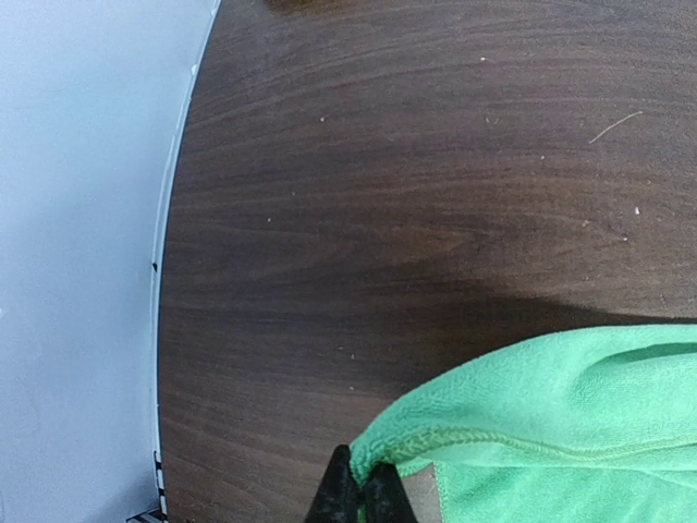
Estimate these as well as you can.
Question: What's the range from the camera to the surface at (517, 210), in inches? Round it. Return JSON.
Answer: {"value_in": 8}

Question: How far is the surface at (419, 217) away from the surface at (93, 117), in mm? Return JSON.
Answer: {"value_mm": 305}

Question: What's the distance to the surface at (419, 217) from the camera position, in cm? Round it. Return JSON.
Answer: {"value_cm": 23}

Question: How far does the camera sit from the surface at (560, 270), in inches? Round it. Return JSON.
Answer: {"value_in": 8}

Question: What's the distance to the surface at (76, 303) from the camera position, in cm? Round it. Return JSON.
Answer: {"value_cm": 24}

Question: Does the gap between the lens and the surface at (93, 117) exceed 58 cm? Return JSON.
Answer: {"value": false}

